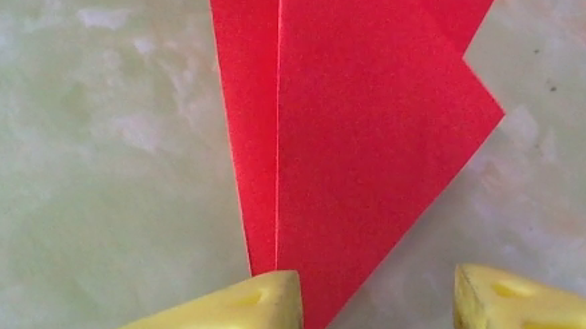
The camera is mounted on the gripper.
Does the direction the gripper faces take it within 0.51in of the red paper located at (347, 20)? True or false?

false

